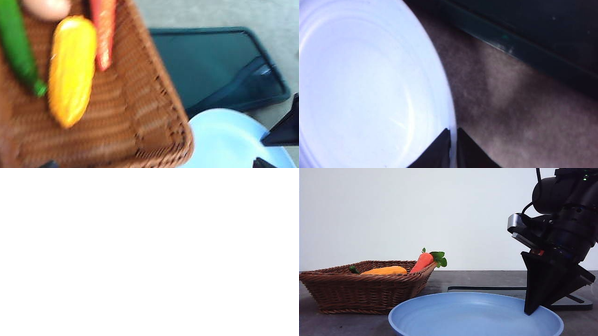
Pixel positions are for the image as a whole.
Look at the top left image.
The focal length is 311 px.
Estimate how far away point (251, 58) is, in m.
0.569
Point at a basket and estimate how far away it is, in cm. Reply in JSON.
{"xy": [144, 133], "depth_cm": 36.5}
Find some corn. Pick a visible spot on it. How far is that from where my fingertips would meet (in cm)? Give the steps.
Where the fingertips would meet: at (158, 167), depth ≈ 12.3 cm
Corn: at (71, 70), depth ≈ 32.6 cm
Ahead = object depth - fingertip depth = 32.6 - 12.3 = 20.3 cm
Right of the fingertips ≈ -8.9 cm
Down from the fingertips ≈ -5.3 cm
Total distance = sqrt(ahead^2 + right^2 + down^2) = sqrt(20.3^2 + (-8.9)^2 + (-5.3)^2) = 22.8 cm
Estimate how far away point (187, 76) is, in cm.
47.1
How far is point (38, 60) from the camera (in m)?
0.365
